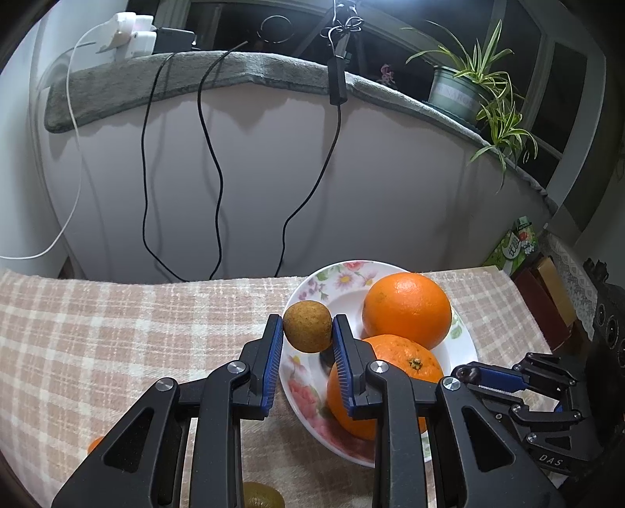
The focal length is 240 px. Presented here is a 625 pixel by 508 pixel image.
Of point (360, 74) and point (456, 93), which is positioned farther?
point (360, 74)

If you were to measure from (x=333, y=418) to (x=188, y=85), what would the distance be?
0.350 m

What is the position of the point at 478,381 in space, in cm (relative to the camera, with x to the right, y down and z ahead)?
(13.0, 9.3, 13.0)

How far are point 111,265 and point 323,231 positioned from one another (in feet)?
1.376

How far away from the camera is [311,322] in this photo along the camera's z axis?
115mm

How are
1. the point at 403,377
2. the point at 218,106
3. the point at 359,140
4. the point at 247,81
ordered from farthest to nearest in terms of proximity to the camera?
the point at 359,140
the point at 218,106
the point at 247,81
the point at 403,377

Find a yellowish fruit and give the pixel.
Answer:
(262, 496)

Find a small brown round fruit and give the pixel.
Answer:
(308, 326)

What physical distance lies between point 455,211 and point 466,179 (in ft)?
0.294

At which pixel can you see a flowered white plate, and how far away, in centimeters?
(344, 281), 20.8 centimeters

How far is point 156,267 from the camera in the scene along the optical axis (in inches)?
15.16

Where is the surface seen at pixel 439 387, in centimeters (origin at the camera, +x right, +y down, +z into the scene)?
(4.5, 4.3, 6.4)

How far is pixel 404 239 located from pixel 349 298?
1.168ft

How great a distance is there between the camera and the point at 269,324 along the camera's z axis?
0.110m

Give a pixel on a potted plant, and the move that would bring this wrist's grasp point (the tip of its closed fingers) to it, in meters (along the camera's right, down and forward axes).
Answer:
[469, 90], offset (0.327, -0.377, 0.177)

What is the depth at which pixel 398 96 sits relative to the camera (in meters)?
0.269

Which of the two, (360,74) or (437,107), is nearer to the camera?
(437,107)

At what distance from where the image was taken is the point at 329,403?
0.124 m

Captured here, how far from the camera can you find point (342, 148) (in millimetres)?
324

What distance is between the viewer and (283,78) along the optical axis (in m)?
0.225

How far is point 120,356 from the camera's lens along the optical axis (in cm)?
12.9
